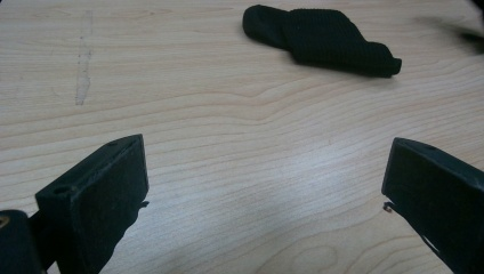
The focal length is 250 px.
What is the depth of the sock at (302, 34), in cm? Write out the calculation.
Real size ≈ 13.7 cm
Edge pixels: (242, 23), (389, 50)
Size in the image = √((389 − 242)² + (50 − 23)²) = 149 px
Distance from the camera = focal length × real size ÷ size in the image = 250 × 13.7 ÷ 149 = 23.0 cm
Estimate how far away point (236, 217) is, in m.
0.128
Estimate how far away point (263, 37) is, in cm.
24.5
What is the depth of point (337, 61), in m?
0.220
